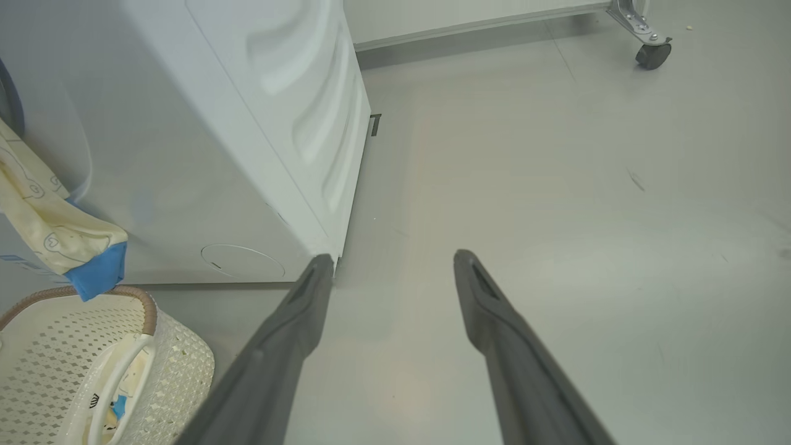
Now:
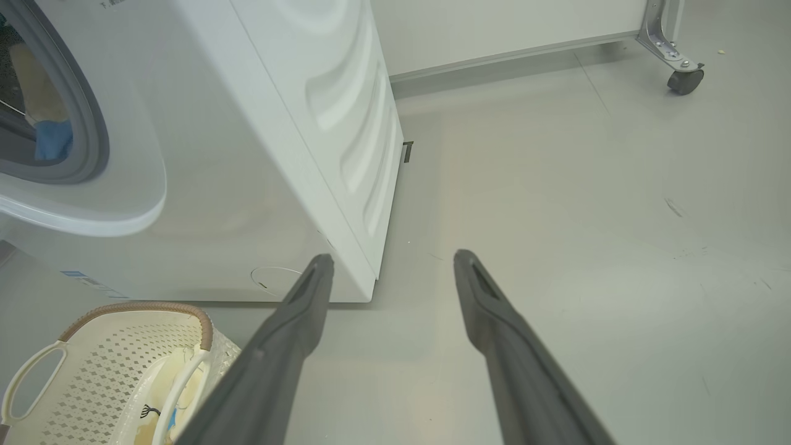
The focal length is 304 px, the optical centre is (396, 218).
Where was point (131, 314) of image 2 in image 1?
[71, 300]
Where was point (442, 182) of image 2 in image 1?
[410, 156]
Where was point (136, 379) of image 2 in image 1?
[85, 368]
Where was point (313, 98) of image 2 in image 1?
[256, 56]
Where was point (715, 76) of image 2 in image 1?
[683, 52]
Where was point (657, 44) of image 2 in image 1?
[628, 17]
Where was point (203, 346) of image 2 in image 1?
[145, 330]
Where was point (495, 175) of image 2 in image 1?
[463, 150]
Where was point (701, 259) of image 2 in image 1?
[660, 232]
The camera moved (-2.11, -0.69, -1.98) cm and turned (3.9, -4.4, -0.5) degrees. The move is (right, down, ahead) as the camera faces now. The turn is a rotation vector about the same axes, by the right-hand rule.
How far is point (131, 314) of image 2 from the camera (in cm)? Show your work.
Same point in image 1: (71, 300)
Lens distortion: too large to triangulate
Depth ≈ 42.5 cm
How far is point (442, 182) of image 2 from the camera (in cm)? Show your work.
Same point in image 1: (410, 156)
Lens distortion: small
With the camera's turn undone = (410, 156) rotated by (-3.9, 4.4, 0.5) degrees = (434, 177)
Disparity in x = 434 - 442 = -8 px, too small to triangulate
Depth ≈ 63.1 cm
